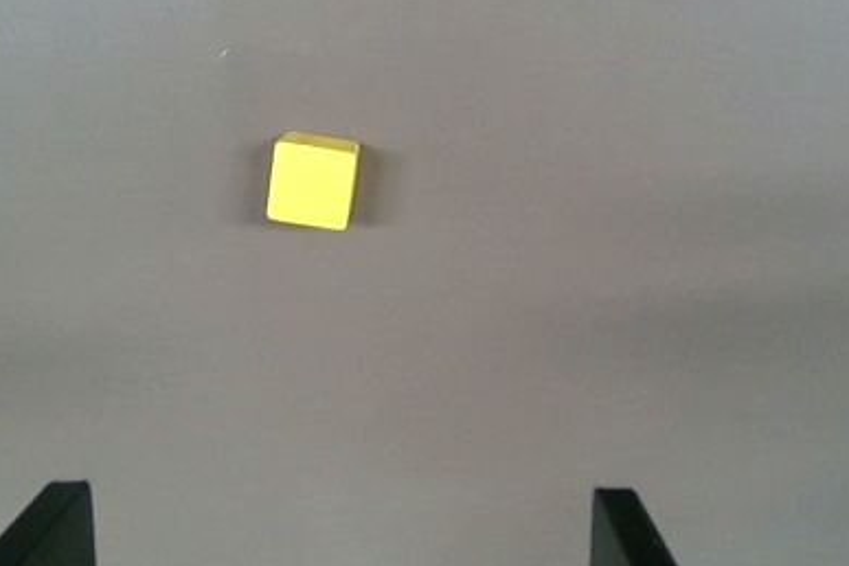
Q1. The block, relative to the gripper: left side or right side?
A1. left

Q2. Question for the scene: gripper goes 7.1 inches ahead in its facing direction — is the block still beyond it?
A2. yes

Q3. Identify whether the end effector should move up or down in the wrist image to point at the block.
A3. up

